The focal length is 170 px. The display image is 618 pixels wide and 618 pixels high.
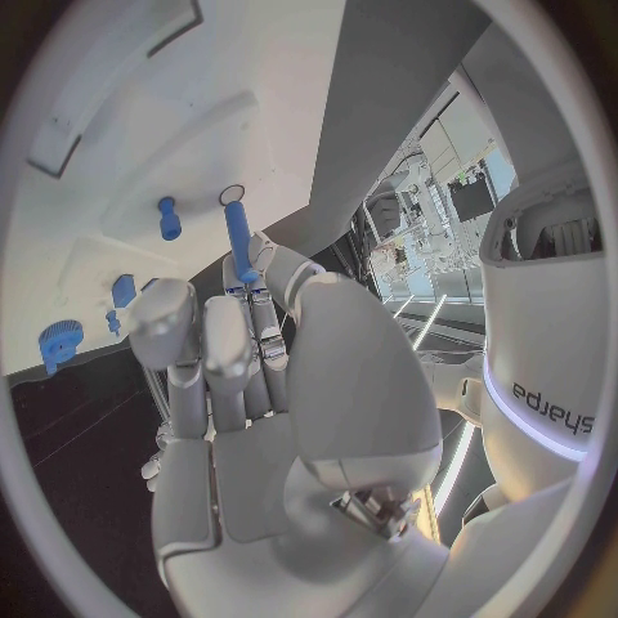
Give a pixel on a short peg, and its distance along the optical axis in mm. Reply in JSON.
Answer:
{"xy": [170, 216], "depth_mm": 82}

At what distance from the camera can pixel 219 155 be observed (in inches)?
3.32

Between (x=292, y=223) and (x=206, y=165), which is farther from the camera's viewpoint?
(x=292, y=223)

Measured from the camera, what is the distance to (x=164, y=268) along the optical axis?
0.475 feet

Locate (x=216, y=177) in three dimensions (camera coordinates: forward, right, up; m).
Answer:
(0.099, -0.060, 0.073)

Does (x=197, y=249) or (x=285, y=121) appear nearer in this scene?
(x=285, y=121)

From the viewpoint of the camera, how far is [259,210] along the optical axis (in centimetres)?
17.5

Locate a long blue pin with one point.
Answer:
(237, 240)

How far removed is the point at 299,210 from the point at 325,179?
2.21 inches

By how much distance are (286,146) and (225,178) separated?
5.1cm

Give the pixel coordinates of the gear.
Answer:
(58,345)

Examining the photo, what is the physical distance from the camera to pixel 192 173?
3.23 inches

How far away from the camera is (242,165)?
4.12 inches

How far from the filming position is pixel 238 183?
0.389 feet

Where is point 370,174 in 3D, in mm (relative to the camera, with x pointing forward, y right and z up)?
(236, 109, 174)

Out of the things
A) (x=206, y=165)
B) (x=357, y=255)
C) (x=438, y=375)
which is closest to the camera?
(x=206, y=165)

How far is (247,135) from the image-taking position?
0.085m

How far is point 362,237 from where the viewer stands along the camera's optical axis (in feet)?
2.031

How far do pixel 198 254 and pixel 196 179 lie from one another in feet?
0.327

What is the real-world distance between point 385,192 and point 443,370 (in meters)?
1.800
